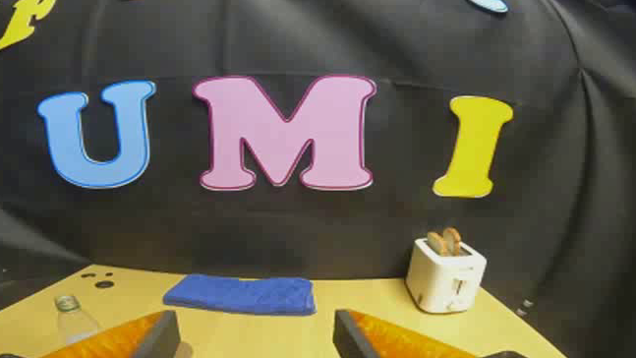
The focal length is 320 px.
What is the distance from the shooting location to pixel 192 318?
23.10 inches

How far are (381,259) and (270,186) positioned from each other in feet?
1.161

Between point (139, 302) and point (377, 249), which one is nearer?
point (139, 302)

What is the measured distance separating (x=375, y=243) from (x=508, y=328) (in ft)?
1.416

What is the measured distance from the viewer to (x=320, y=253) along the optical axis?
29.93 inches

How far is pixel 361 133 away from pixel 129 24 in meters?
0.655

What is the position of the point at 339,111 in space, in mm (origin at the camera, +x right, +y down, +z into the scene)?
(52, -170, 688)

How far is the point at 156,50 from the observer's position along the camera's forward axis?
62.5 centimetres

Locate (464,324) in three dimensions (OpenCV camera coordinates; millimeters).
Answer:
(363, 366, 610)

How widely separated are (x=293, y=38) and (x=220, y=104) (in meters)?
0.243

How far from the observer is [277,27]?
2.133 feet

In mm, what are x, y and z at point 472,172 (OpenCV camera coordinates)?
(404, -25, 750)

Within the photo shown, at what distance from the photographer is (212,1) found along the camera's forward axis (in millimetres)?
619

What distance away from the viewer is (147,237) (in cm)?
71.0

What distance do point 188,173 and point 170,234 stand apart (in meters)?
0.189

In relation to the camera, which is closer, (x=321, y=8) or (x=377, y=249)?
(x=321, y=8)

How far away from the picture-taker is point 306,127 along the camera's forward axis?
689 mm

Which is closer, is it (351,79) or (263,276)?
(351,79)

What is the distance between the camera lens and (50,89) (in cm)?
59.3

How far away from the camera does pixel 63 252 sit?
0.690 m

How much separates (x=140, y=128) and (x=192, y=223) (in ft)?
0.970
